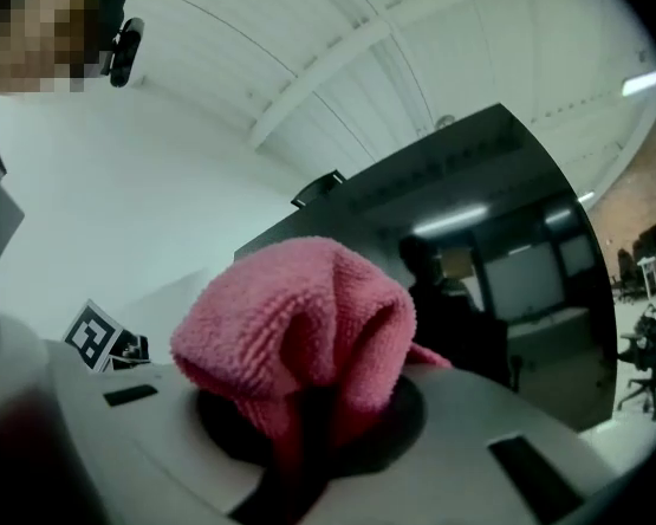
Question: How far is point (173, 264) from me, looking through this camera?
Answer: Somewhere near 75.7cm.

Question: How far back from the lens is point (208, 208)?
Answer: Somewhere near 97.6cm.

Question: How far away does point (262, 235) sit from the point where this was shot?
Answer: Roughly 73.1cm from the viewpoint.

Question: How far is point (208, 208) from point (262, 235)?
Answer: It's about 59.5cm.

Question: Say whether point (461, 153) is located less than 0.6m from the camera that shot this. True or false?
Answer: true

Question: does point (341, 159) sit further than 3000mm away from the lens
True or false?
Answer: false

